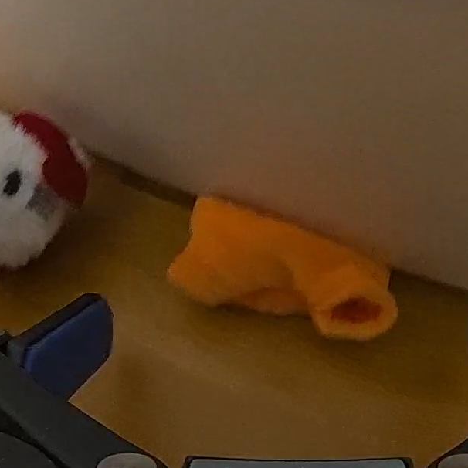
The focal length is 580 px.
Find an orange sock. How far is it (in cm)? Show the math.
Pixel: (282, 266)
Edges: (185, 242), (398, 310)
Span in the image = √((398 - 185)² + (310 - 242)²) = 224 px
Physical span ≈ 6.1 cm
Distance = focal length · physical span / span in the image = 580 · 6.1 / 224 = 15.8 cm
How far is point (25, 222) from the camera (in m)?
0.14
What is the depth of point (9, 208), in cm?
14.2
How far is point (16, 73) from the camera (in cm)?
16.2
